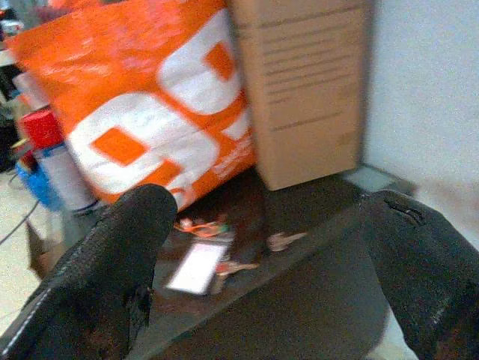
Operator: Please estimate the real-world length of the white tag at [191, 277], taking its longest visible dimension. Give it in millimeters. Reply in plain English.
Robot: It measures roughly 78 millimeters.
